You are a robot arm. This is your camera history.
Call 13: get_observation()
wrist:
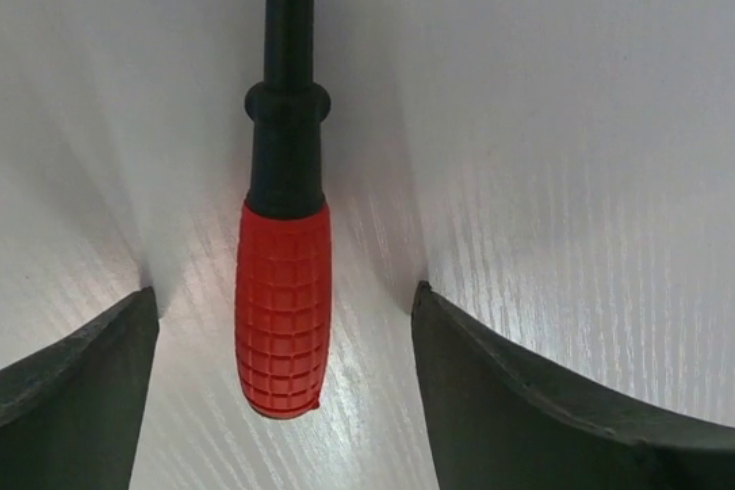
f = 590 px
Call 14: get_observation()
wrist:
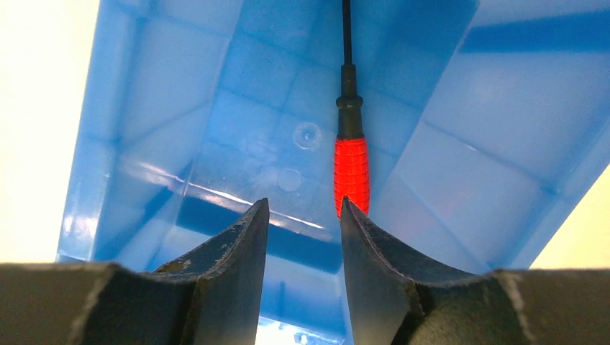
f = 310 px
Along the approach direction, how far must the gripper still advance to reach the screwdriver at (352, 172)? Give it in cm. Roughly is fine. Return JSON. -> {"result_cm": 4}
